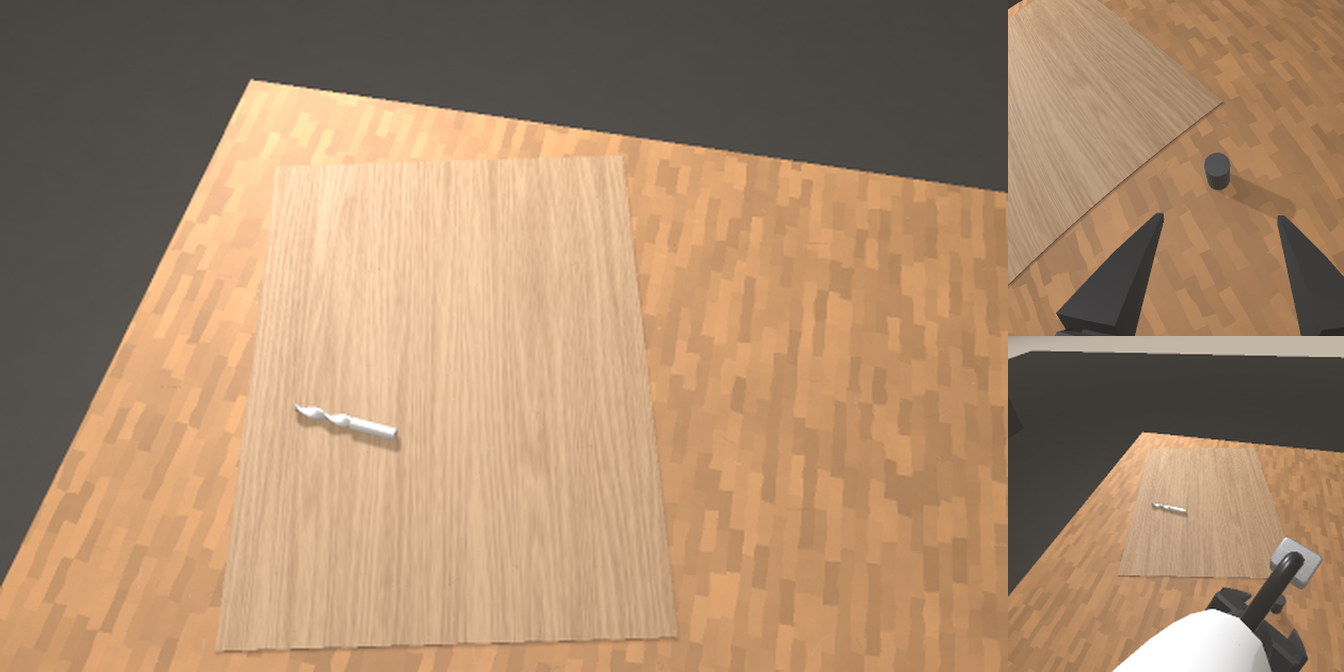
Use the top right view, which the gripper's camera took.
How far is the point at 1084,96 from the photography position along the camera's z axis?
27.7cm

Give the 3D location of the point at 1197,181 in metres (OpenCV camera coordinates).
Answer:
(0.017, 0.011, 0.220)

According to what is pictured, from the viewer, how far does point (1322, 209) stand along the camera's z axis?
0.19 meters

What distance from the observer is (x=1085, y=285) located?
89 mm

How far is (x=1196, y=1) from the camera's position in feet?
1.03

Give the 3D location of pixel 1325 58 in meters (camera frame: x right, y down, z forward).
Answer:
(0.158, -0.121, 0.247)

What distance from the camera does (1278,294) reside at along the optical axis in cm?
17.6

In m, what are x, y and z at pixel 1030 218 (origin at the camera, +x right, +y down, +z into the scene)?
(-0.141, 0.047, 0.235)

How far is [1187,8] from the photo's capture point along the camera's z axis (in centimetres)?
31.1

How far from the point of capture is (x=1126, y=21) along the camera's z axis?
1.053 feet

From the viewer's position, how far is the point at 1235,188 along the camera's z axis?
213 mm

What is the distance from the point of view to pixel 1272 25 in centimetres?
27.7
